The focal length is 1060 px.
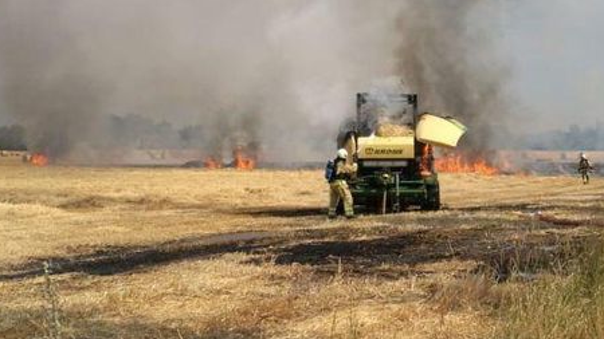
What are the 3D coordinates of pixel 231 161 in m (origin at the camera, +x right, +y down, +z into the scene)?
(-4.17, -0.51, 65.29)

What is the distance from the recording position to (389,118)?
26.6 meters

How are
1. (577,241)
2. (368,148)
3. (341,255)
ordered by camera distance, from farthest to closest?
(368,148), (341,255), (577,241)

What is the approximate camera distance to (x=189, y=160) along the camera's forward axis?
232 ft

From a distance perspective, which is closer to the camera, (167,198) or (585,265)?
(585,265)

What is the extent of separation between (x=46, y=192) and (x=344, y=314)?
25.6 m

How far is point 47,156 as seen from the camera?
6561cm

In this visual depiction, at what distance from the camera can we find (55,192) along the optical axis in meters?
34.3

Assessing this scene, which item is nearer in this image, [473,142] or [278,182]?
[278,182]

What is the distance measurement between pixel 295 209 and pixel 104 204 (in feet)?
19.4

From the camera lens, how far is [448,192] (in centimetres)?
3688

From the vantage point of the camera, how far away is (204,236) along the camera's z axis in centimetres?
2030

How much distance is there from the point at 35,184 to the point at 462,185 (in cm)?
1585

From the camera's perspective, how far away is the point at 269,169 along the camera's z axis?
58324 millimetres

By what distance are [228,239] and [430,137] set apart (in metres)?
7.58

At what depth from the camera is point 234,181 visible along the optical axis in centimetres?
4200

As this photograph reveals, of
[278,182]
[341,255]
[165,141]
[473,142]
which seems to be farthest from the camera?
[165,141]

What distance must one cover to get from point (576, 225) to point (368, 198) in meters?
6.76

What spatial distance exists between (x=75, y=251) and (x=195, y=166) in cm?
4475

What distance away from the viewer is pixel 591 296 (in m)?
7.84

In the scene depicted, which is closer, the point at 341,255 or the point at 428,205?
the point at 341,255

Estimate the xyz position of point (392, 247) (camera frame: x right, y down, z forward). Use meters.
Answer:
(1.42, 1.22, 16.68)

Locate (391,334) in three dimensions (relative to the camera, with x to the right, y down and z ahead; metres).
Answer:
(0.75, 1.37, 8.94)
